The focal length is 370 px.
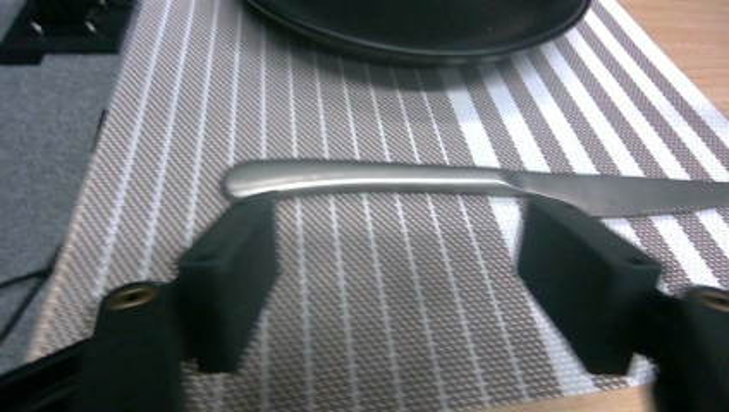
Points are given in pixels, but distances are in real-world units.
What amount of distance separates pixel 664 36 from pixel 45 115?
135.9cm

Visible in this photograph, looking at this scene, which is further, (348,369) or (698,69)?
(698,69)

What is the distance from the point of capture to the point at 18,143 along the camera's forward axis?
0.98 m

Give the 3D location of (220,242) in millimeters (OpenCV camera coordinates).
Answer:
(-29, 7, 75)

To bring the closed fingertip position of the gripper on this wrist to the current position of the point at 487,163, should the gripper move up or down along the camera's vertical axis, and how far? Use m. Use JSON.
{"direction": "up", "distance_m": 0.026}

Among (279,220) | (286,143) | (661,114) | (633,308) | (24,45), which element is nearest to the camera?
(633,308)

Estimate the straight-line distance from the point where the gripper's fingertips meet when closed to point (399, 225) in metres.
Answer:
0.03

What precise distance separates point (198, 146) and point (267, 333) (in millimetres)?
83

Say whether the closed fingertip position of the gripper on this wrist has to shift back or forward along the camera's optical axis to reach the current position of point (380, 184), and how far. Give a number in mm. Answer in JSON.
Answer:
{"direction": "forward", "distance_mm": 35}

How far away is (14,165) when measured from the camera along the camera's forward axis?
0.94 meters

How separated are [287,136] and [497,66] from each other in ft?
0.40

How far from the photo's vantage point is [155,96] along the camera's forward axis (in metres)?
0.17

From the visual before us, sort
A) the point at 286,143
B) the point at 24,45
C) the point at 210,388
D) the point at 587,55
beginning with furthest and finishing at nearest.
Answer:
1. the point at 24,45
2. the point at 587,55
3. the point at 286,143
4. the point at 210,388

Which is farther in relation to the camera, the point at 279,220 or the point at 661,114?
the point at 661,114

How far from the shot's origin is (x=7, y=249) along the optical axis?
2.693 ft

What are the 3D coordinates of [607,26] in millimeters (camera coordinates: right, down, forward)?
(156, -115, 237)

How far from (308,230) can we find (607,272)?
0.310ft

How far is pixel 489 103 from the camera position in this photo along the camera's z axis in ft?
0.61

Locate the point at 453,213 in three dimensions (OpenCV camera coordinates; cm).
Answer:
(3.5, 0.3, 14.7)

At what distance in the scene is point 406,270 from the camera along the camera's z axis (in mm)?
132

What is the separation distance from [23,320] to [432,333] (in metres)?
0.96

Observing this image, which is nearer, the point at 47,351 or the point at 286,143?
the point at 47,351

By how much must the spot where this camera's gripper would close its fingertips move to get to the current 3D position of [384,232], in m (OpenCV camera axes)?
(-0.002, 0.002, 0.026)

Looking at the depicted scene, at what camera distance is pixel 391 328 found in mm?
120

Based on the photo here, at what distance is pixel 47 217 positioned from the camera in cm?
87.3

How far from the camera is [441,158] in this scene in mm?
162

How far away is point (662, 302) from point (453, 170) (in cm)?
9.5
